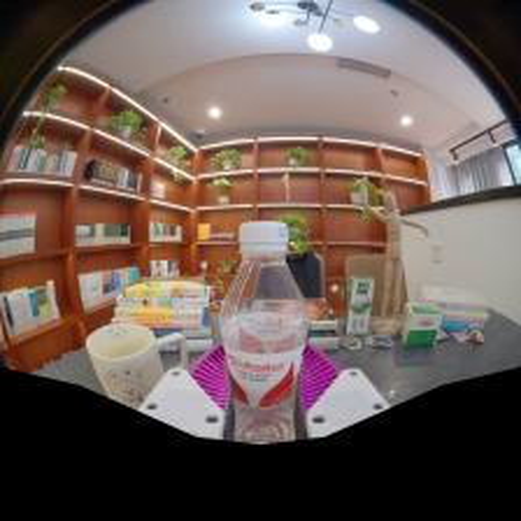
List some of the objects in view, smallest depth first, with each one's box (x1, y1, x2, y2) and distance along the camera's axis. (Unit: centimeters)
1. white mug: [86, 323, 188, 409]; 13.6 cm
2. green white box: [402, 302, 442, 347]; 29.7 cm
3. wooden mannequin figure: [361, 177, 428, 337]; 38.5 cm
4. green white box: [344, 277, 374, 335]; 40.5 cm
5. book: [305, 298, 337, 333]; 42.1 cm
6. office chair: [344, 254, 407, 316]; 97.2 cm
7. green potted plant: [105, 109, 149, 147]; 106.0 cm
8. green potted plant: [165, 147, 186, 165]; 194.8 cm
9. green potted plant: [351, 179, 384, 221]; 197.8 cm
10. green potted plant: [286, 147, 309, 167]; 217.0 cm
11. green potted plant: [277, 212, 309, 254]; 220.5 cm
12. green potted plant: [212, 149, 242, 170]; 228.1 cm
13. green potted plant: [207, 177, 233, 205]; 234.1 cm
14. green potted plant: [216, 258, 237, 274]; 251.1 cm

